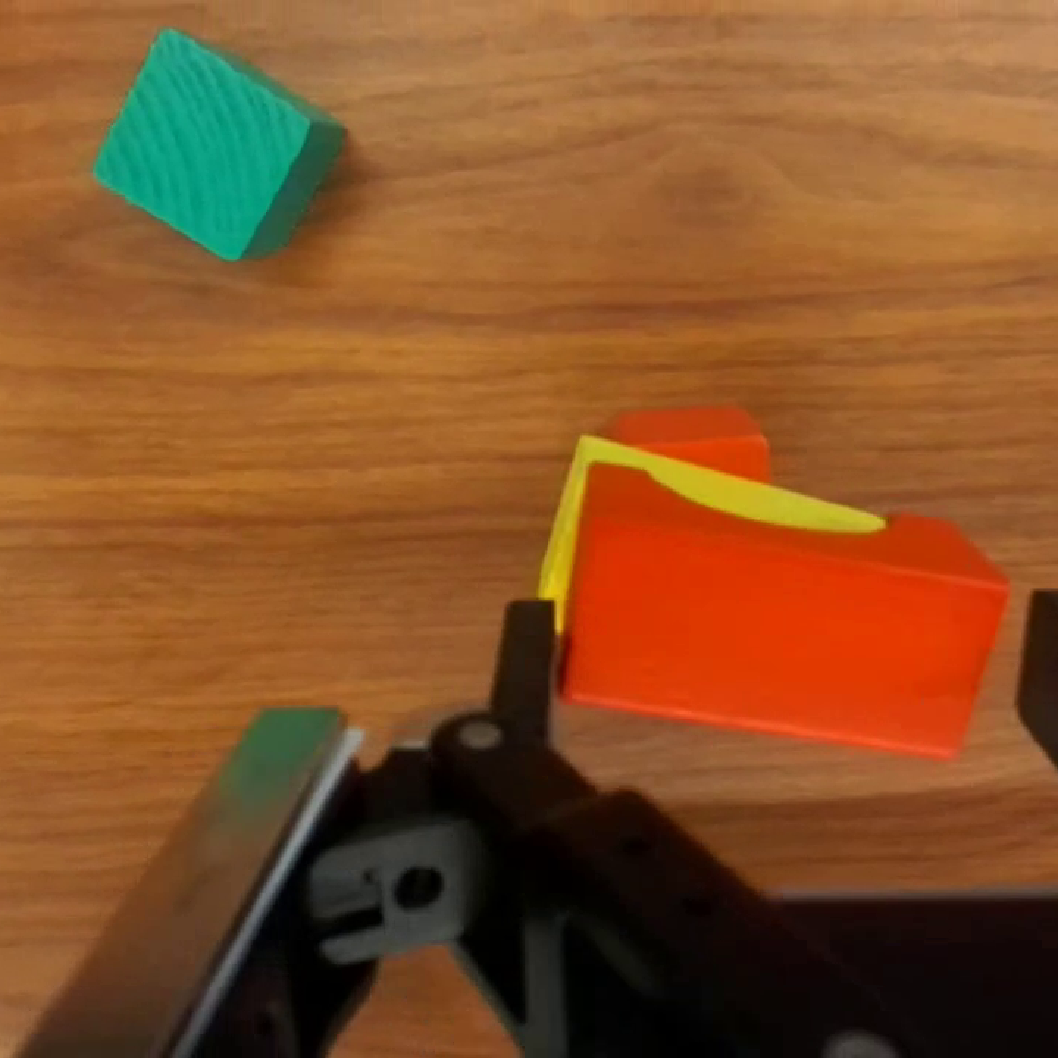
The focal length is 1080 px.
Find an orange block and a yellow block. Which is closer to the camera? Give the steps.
Orange block: pixel (758, 626), depth ~ 15.0 cm
Yellow block: pixel (595, 453), depth ~ 18.9 cm
Compare the depths: 15.0 < 18.9
Answer: orange block
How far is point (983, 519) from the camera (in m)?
0.24
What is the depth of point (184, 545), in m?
0.24
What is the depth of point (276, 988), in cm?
8.9
